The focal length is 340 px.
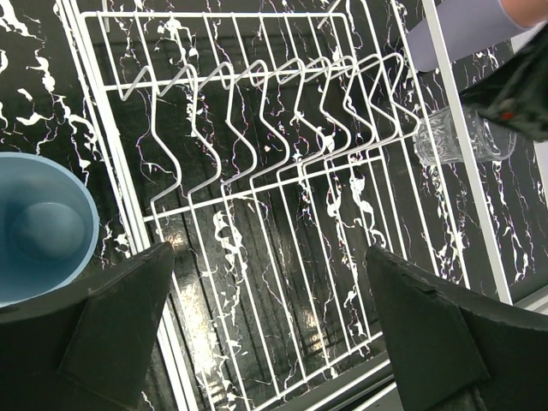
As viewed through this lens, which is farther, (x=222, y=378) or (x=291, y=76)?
(x=291, y=76)

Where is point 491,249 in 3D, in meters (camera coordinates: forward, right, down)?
(0.319, 0.209, 0.040)

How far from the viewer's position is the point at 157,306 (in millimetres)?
128

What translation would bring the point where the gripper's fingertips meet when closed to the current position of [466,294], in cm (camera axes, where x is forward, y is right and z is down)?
(-6.0, 5.3, 0.4)

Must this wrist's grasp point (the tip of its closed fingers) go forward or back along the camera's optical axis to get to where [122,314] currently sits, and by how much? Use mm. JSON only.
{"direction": "back", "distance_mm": 51}

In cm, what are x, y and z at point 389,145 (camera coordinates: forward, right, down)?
(42.3, 14.5, -8.0)

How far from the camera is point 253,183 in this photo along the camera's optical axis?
338 mm

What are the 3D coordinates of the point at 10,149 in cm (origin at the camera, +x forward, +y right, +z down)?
(25.4, -20.4, -4.6)

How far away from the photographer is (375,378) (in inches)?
14.79

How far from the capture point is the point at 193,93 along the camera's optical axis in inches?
12.46

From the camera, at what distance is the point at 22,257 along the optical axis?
25.1 cm

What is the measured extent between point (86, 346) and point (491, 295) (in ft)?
1.810

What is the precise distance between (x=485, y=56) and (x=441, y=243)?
1.057 ft

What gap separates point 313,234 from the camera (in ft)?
1.194

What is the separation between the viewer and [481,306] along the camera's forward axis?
0.078 m

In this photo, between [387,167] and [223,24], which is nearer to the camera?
[223,24]

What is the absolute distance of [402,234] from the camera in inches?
16.53

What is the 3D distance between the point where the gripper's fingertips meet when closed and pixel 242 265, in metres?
0.183

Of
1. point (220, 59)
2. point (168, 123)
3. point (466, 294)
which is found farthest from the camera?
point (220, 59)

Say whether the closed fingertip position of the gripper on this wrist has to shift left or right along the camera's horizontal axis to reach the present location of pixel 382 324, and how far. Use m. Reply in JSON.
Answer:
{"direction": "right", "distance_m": 0.043}

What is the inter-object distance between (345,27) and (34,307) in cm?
44.0

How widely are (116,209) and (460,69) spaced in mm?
514

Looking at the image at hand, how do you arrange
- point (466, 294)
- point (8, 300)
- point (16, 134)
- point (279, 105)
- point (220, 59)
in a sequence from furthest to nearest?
point (279, 105) > point (220, 59) > point (16, 134) > point (8, 300) > point (466, 294)

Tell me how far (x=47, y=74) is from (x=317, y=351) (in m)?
0.359

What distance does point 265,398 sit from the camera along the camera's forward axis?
32.4 cm

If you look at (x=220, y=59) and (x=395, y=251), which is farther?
(x=395, y=251)

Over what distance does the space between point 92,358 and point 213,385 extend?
0.837 feet
